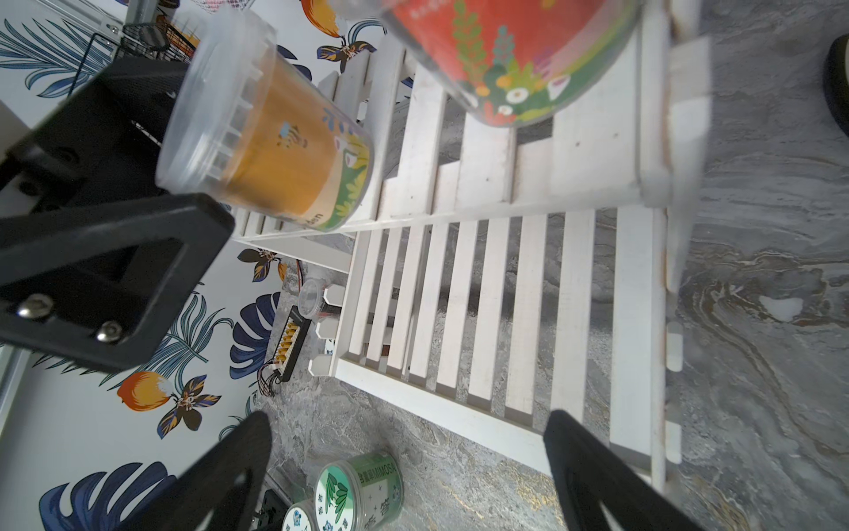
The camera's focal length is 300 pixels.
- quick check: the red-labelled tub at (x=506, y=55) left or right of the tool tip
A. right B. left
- A
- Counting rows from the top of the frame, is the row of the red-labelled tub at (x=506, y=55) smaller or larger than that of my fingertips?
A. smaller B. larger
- A
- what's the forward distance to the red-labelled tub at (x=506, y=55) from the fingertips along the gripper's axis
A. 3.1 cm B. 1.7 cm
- B
